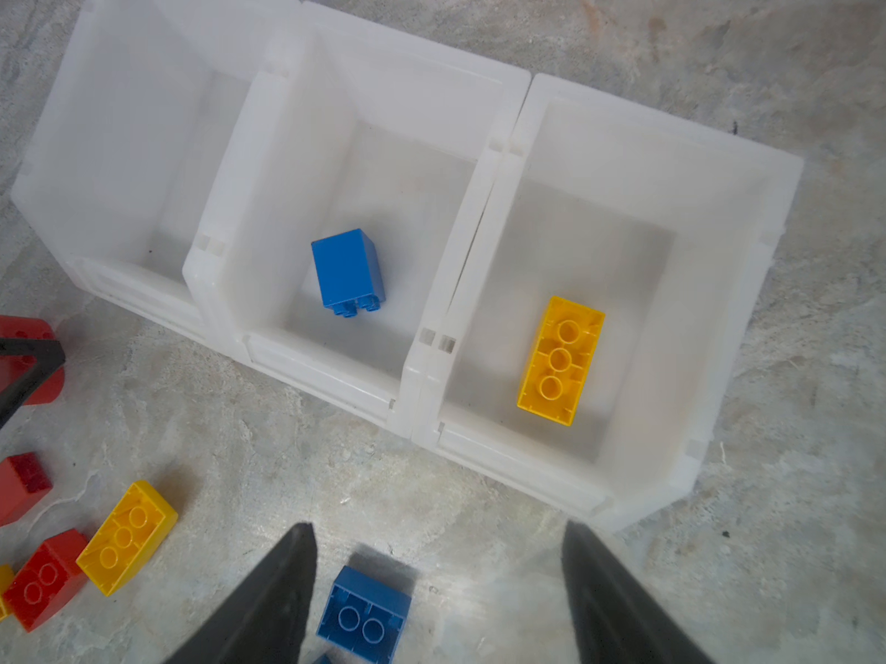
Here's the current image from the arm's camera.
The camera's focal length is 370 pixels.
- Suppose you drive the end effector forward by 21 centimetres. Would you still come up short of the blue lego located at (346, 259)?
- No
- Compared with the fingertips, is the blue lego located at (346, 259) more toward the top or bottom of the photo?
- Top
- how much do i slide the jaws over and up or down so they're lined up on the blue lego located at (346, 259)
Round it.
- Left 5 centimetres and up 2 centimetres
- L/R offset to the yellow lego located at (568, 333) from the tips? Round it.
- Right 8 centimetres
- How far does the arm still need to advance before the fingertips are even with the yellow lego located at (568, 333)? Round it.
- 13 centimetres
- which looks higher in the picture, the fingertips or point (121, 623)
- The fingertips
